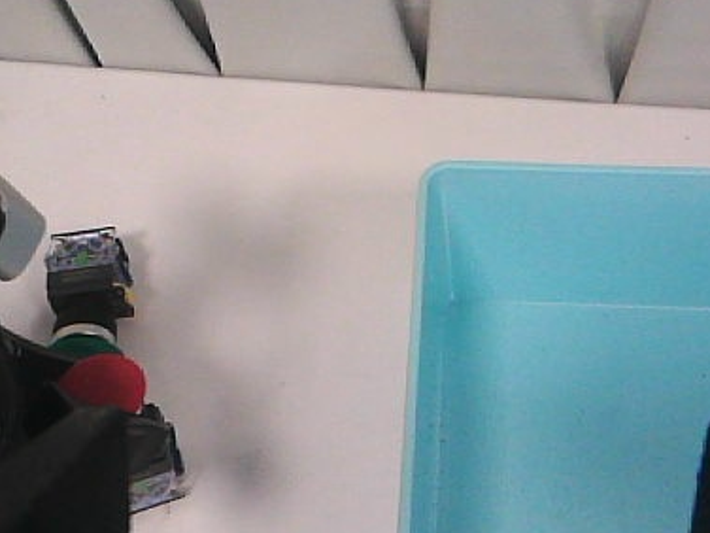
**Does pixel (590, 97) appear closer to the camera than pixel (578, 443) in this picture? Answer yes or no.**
no

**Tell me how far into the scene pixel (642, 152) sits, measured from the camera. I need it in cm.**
In this image, the depth of pixel (642, 152) is roughly 52.5 cm.

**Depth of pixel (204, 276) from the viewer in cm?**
The picture puts pixel (204, 276) at a depth of 50.0 cm.

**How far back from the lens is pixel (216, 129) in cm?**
From the viewpoint of this photo, pixel (216, 129) is 55.5 cm away.

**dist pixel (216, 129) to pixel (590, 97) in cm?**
Going straight from pixel (216, 129) to pixel (590, 97) covers 22.3 cm.

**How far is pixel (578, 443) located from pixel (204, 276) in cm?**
The distance from pixel (578, 443) to pixel (204, 276) is 21.1 cm.

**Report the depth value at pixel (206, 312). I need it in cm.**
Pixel (206, 312) sits 48.8 cm from the camera.

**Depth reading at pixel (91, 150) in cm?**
The picture puts pixel (91, 150) at a depth of 55.2 cm.

